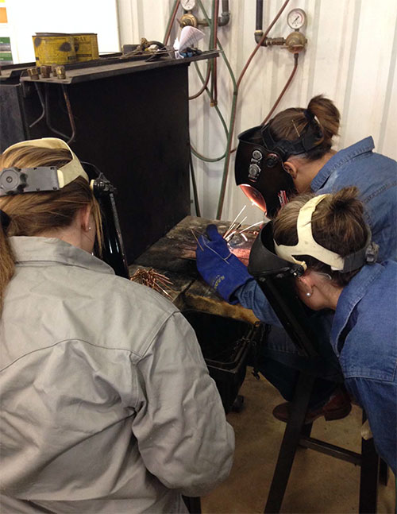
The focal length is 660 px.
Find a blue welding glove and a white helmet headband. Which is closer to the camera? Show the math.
Blue welding glove: pixel (220, 264), depth ≈ 180.5 cm
White helmet headband: pixel (314, 246), depth ≈ 137.9 cm
Comparison: 137.9 < 180.5
Closer: white helmet headband
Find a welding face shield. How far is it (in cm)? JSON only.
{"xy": [283, 290], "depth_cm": 145.5}
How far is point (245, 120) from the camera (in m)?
2.426
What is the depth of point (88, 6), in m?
2.417
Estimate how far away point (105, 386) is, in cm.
117.9
